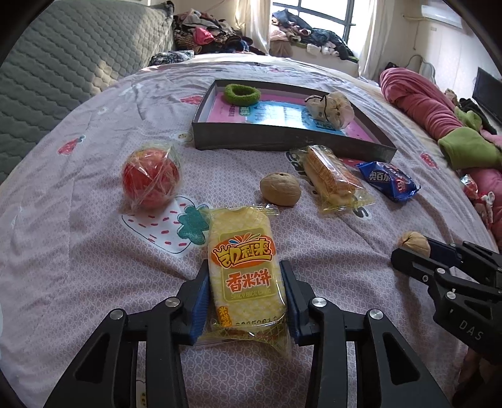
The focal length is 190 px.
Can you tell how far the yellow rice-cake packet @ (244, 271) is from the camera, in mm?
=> 99 mm
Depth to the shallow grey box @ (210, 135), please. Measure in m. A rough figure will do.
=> 0.21 m
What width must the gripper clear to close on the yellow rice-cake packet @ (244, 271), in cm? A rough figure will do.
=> 4 cm
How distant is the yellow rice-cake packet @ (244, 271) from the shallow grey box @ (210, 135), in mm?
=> 174 mm
